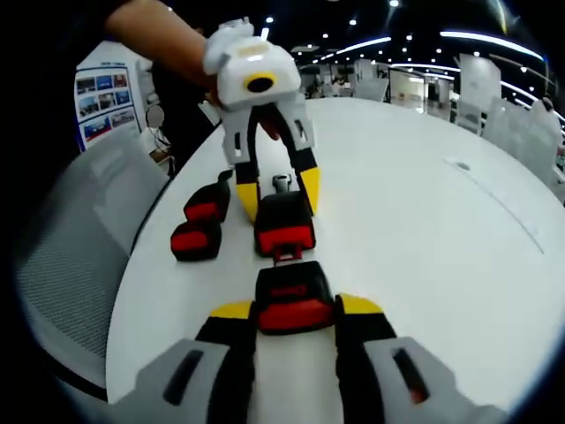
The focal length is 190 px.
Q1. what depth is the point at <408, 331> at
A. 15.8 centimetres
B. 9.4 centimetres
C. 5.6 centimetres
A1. B. 9.4 centimetres

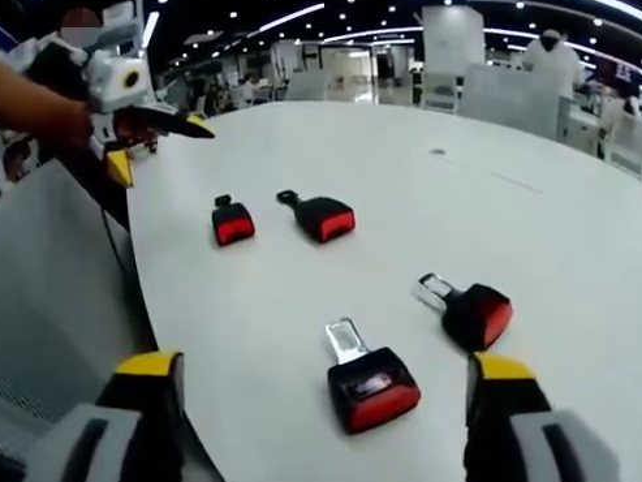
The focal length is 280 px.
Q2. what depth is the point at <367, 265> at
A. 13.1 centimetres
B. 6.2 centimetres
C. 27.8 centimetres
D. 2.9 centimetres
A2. C. 27.8 centimetres

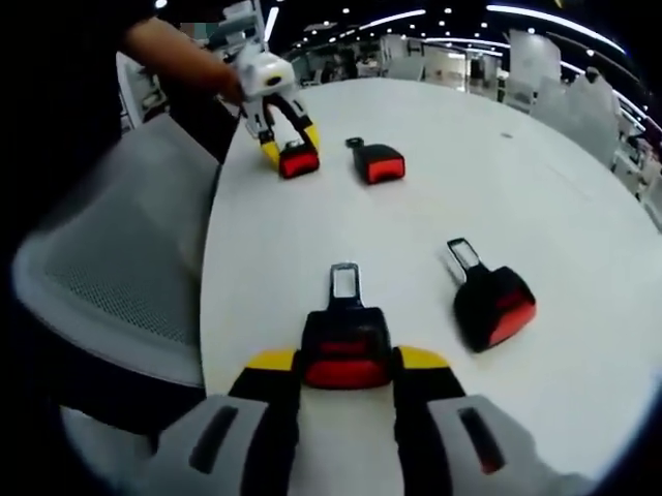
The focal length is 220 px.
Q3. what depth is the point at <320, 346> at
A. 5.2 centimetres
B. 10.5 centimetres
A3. B. 10.5 centimetres

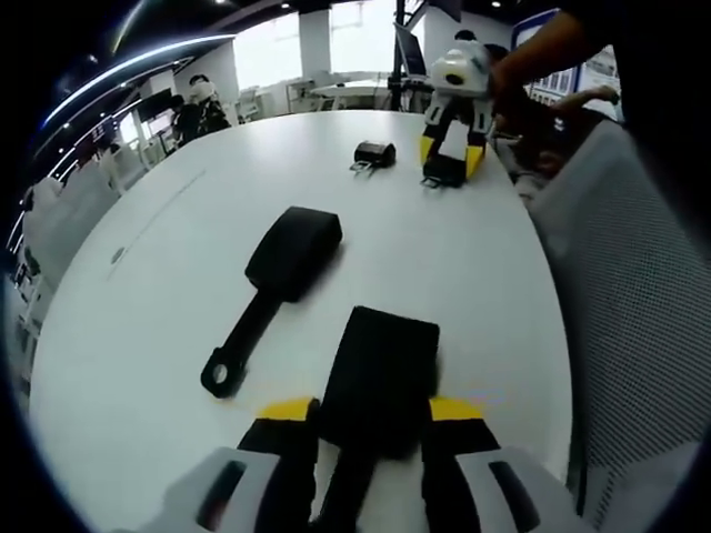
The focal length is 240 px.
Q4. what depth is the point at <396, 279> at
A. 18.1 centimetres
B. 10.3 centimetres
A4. A. 18.1 centimetres

